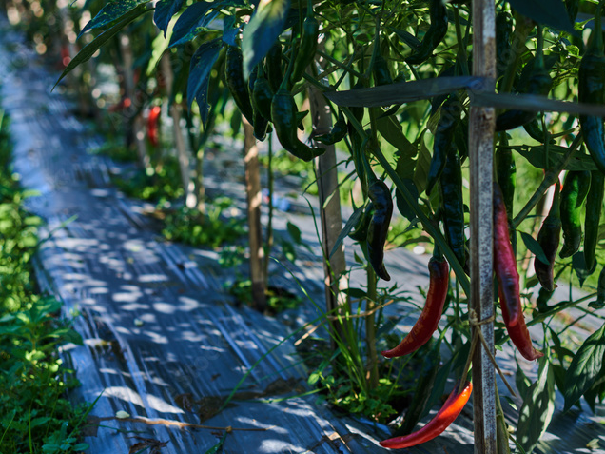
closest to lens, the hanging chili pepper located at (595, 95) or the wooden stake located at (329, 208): The hanging chili pepper.
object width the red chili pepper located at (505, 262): 2 centimeters.
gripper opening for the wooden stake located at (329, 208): 3 centimeters.
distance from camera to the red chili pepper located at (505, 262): 71 centimeters.
